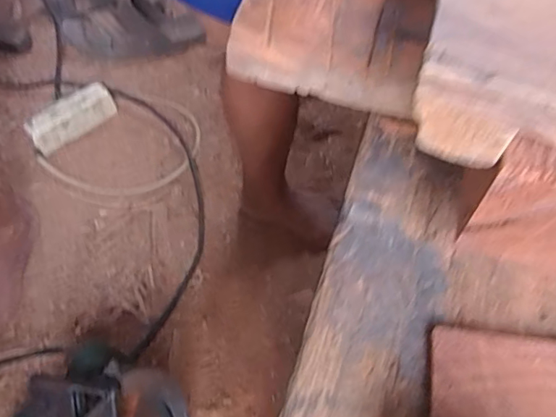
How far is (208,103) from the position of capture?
1079 mm

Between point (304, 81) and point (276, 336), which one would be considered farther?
point (276, 336)

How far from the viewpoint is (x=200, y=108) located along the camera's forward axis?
106.9cm

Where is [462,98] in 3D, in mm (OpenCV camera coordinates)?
(56, -33, 145)

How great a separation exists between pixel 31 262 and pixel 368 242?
819 mm

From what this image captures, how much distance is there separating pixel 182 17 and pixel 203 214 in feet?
1.563

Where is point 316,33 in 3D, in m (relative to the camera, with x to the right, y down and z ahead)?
(0.021, -0.089, 0.259)

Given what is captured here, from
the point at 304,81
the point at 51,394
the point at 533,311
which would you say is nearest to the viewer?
the point at 533,311

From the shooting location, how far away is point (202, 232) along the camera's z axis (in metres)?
0.910

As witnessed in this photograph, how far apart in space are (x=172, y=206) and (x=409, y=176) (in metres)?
0.731

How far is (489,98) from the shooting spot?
143mm

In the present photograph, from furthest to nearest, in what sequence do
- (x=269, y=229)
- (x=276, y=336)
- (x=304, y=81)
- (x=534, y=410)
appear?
(x=269, y=229) > (x=276, y=336) > (x=304, y=81) > (x=534, y=410)

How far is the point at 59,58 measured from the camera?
3.575 feet

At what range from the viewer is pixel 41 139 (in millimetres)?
955

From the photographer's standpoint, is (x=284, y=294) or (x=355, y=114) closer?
(x=284, y=294)

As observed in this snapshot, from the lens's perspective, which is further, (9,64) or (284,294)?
(9,64)

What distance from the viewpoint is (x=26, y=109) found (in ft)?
3.380

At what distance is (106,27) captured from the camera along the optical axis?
1.105 m

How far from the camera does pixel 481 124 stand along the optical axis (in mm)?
145

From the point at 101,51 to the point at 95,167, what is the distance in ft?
0.910

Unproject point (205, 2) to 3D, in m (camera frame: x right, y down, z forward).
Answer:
(-0.074, -0.220, 0.558)

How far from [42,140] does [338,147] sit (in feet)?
1.816

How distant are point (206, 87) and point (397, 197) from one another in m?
0.918
